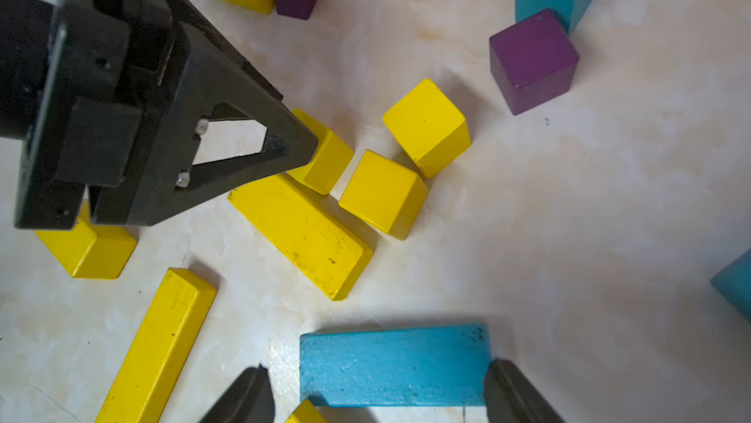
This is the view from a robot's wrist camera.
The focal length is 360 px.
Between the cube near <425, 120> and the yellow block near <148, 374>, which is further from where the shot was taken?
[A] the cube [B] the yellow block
[B] the yellow block
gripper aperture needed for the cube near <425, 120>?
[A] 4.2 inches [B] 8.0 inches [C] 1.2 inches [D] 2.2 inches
[C] 1.2 inches
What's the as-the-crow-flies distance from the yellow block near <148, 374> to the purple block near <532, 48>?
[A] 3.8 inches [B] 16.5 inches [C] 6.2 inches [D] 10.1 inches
[D] 10.1 inches
